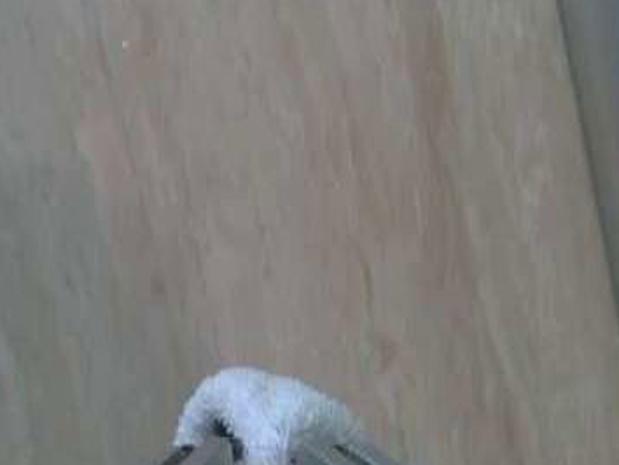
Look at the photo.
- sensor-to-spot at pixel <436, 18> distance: 29.2 centimeters
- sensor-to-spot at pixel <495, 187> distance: 30.3 centimeters
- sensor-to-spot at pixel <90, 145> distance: 26.5 centimeters
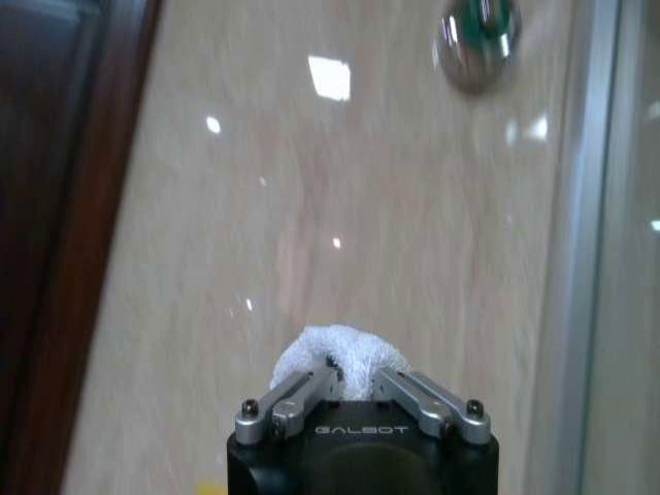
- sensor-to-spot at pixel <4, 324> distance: 34.0 centimeters
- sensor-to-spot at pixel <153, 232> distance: 38.2 centimeters
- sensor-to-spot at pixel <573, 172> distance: 33.8 centimeters
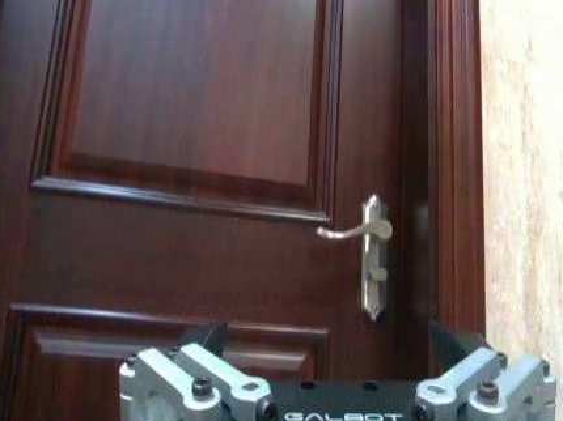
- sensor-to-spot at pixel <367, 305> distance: 62.3 centimeters
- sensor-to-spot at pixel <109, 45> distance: 64.4 centimeters
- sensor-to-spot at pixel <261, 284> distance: 61.9 centimeters
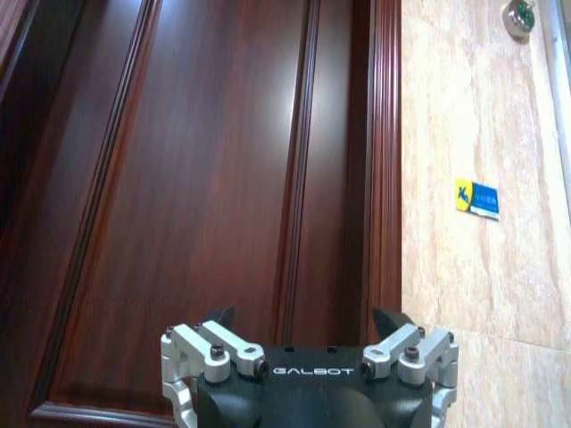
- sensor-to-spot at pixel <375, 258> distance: 57.4 centimeters
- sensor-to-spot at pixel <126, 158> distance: 61.5 centimeters
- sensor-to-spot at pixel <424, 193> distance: 64.6 centimeters
